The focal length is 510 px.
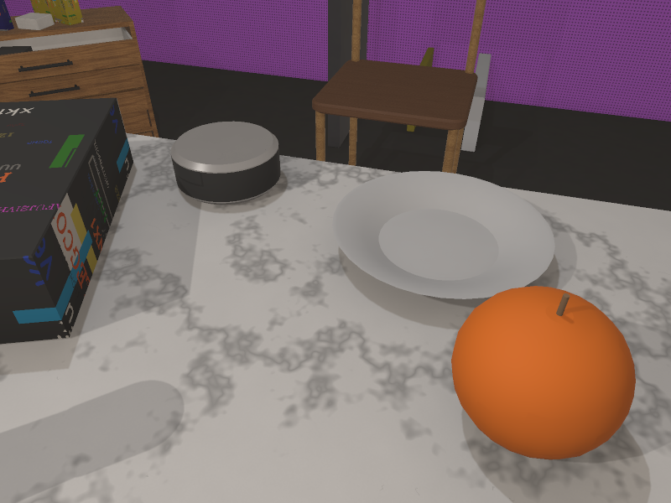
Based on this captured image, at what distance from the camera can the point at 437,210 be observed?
0.387m

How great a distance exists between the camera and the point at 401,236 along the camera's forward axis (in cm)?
36.1

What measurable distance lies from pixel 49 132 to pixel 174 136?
2.061 m

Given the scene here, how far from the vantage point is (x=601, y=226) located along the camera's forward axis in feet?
1.244

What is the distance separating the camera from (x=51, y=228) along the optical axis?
10.86 inches

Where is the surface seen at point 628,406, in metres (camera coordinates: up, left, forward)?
(-0.062, -0.117, 0.204)

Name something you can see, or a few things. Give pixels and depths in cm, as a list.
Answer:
- plate [443,235]: 36.3 cm

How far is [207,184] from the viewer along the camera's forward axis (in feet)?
1.257

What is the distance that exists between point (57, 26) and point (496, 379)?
2.083 metres

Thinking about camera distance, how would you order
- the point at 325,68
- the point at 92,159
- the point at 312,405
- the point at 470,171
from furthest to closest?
the point at 325,68
the point at 470,171
the point at 92,159
the point at 312,405

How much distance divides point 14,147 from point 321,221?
214mm

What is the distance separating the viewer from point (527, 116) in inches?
99.02

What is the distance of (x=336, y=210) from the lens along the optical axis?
0.361 m

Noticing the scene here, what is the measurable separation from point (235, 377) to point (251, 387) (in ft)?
0.037

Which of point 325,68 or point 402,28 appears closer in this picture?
point 402,28

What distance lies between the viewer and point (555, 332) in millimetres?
202

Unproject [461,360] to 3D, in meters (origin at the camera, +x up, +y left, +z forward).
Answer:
(-0.047, -0.055, 0.222)

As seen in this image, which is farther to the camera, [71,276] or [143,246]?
[143,246]
